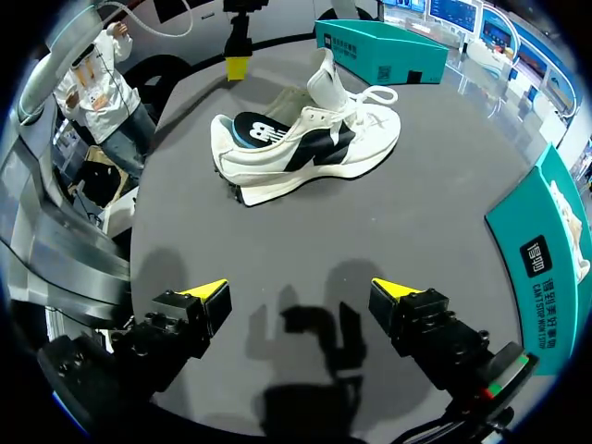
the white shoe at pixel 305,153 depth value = 22.5 cm
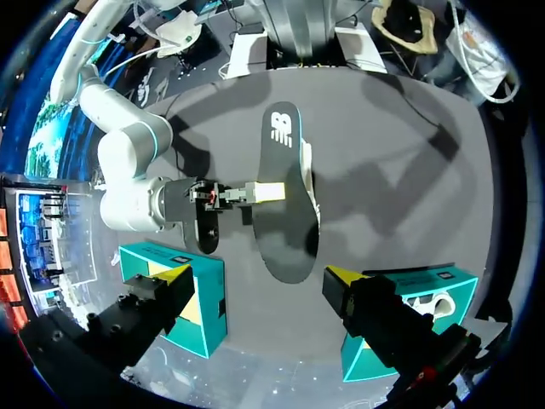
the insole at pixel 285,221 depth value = 23.8 cm
